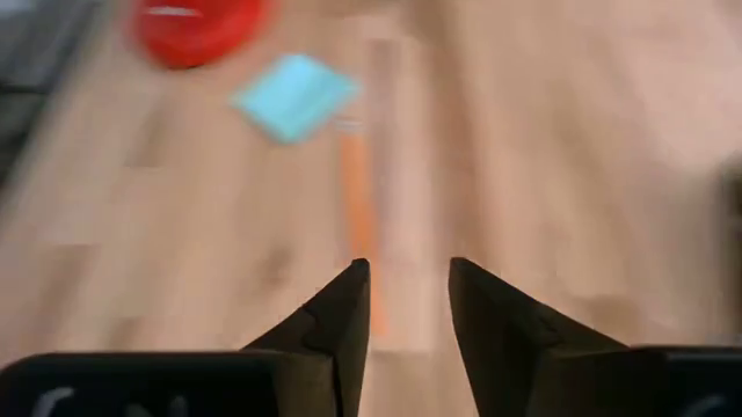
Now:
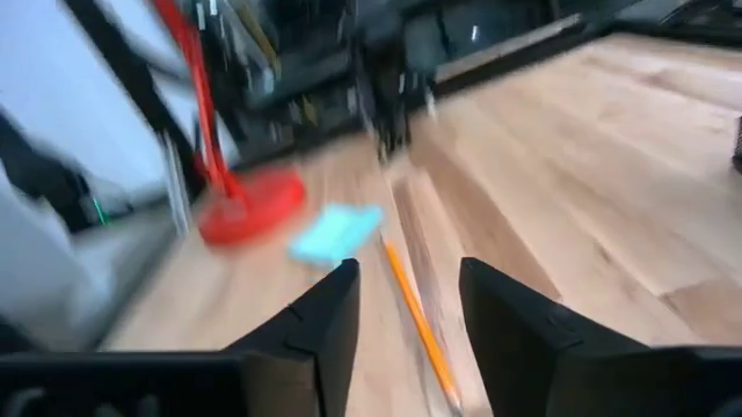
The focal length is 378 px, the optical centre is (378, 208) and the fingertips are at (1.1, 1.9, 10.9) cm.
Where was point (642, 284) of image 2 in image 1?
[579, 279]
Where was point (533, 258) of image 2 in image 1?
[498, 206]
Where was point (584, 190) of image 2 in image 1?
[579, 141]
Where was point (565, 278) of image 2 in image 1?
[515, 245]
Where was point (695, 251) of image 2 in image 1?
[639, 261]
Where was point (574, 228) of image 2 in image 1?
[548, 190]
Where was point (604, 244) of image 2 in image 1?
[568, 225]
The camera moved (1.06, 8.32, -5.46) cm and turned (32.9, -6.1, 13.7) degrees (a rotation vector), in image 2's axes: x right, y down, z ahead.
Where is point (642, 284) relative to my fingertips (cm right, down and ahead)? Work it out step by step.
Same point in image 1: (579, 279)
Lens distortion: small
With the camera's turn undone = (579, 279) rotated by (-32.9, 6.1, -13.7) degrees = (757, 495)
Disparity in y = 495 - 284 = 211 px
Pixels from centre = 495 - 208 = 287 px
Depth = (focal length * move down - pixels from centre * move ahead) / disparity = (378 * 8.32 - 287 * (-5.46)) / 211 = (3144.96 - (-1567.02)) / 211 = 4711.98 / 211 = 22.3 cm
Right of the camera: about 15.8 cm
Down from the camera: about 4.6 cm
From the fingertips = (right, down, depth) - fingertips = (15.8, 4.6, 22.3) - (1.1, 1.9, 10.9) = (14.7, 2.7, 11.4) cm
Would the fingertips close on that exact spot? no
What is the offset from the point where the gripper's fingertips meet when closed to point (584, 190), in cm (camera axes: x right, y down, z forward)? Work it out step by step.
Same point in image 1: (579, 141)
Lens distortion: small
With the camera's turn undone = (579, 141) rotated by (-32.9, 6.1, -13.7) degrees = (645, 310)
Disparity in y = 310 - 190 = 120 px
Pixels from centre = 310 - 208 = 102 px
Depth = (focal length * move down - pixels from centre * move ahead) / disparity = (378 * 8.32 - 102 * (-5.46)) / 120 = (3144.96 - (-556.92)) / 120 = 3701.88 / 120 = 30.8 cm
Right of the camera: about 17.0 cm
Down from the camera: about -1.5 cm
From the fingertips = (right, down, depth) - fingertips = (17.0, -1.5, 30.8) - (1.1, 1.9, 10.9) = (15.9, -3.4, 19.9) cm
Would the fingertips close on that exact spot? no
